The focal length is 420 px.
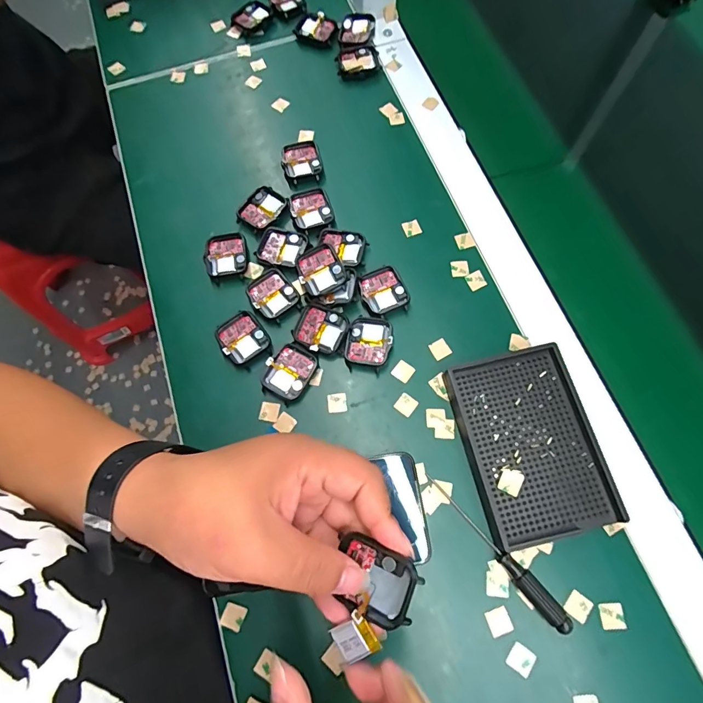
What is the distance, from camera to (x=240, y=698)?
0.281 m

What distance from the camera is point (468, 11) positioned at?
482mm

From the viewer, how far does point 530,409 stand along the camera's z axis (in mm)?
326

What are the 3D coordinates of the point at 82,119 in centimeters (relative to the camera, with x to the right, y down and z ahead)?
(-41.8, -36.2, 65.6)

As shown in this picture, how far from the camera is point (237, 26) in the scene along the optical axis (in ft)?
1.599

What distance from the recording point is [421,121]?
44.4 cm

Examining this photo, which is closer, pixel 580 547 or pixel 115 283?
pixel 580 547

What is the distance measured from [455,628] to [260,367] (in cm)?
24.3

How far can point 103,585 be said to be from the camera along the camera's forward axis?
24.1 centimetres

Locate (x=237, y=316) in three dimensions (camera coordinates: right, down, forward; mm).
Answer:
(-99, -30, 366)

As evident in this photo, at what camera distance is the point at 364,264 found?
38.1cm

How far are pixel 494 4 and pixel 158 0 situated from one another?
4.335ft

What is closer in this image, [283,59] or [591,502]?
[591,502]

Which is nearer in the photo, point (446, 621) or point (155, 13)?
point (446, 621)

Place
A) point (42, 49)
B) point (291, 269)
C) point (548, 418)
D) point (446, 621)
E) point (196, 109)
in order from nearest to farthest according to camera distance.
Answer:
point (446, 621), point (548, 418), point (291, 269), point (196, 109), point (42, 49)

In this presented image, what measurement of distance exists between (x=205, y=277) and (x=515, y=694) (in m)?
0.396

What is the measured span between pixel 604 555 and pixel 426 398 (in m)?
0.167

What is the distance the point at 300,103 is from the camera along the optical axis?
450mm

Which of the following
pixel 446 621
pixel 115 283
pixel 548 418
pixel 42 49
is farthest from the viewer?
pixel 115 283

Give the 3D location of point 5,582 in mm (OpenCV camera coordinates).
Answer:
(-159, 106, 194)

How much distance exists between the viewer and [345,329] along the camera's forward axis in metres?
0.358

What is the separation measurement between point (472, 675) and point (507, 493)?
122 millimetres

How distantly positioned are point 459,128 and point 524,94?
186 millimetres
